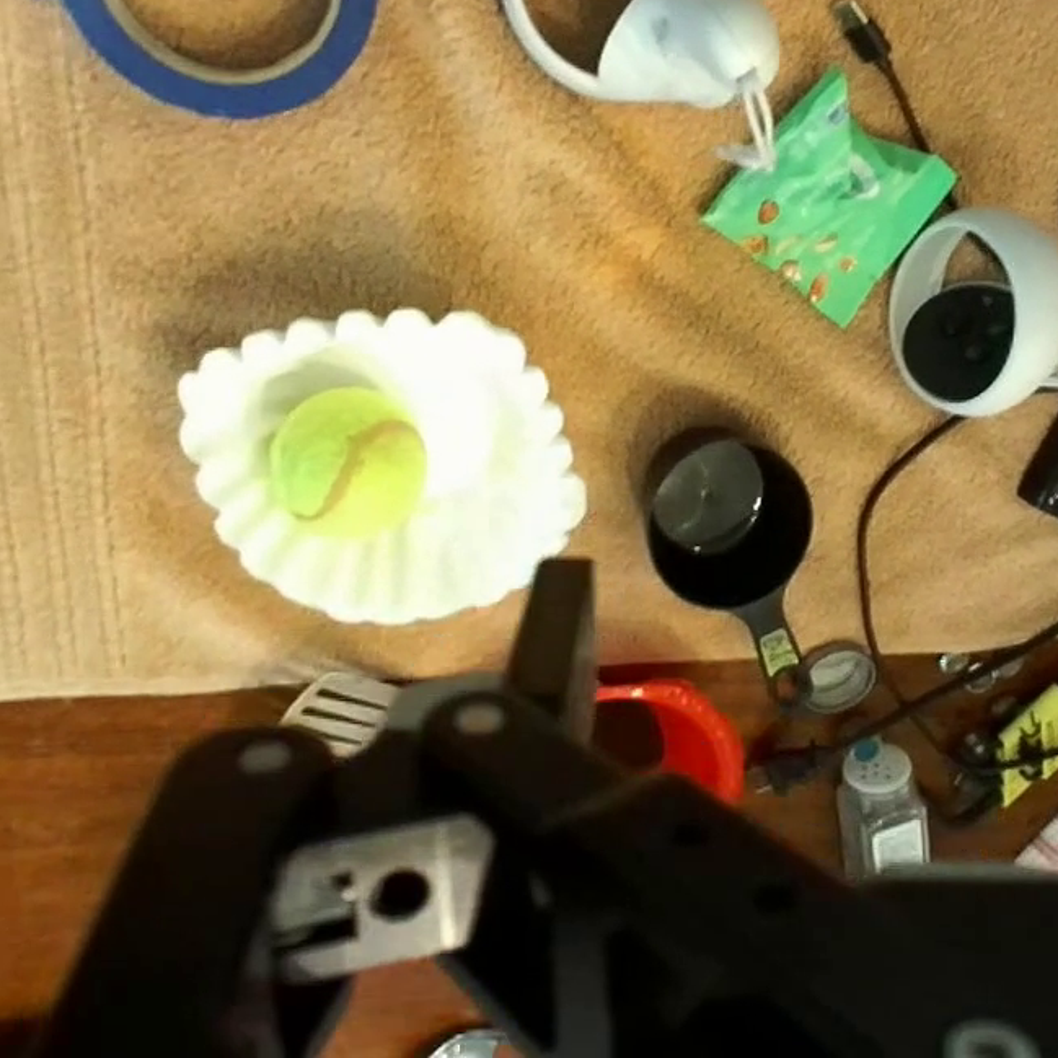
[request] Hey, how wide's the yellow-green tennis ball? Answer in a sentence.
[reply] Edge to edge, the yellow-green tennis ball spans 6.0 cm.
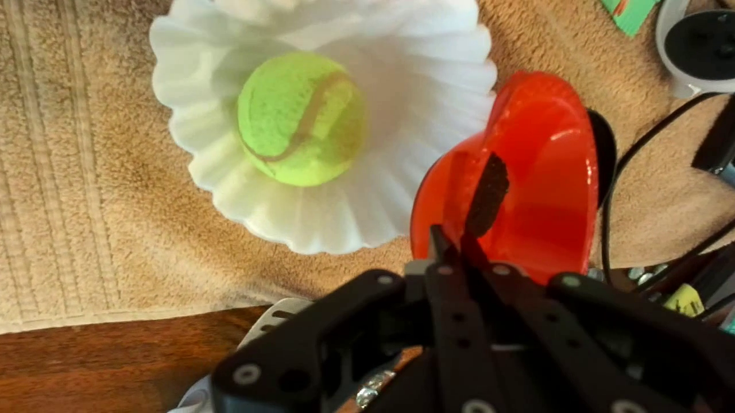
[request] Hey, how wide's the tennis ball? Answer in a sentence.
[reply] Edge to edge, the tennis ball spans 6.0 cm.
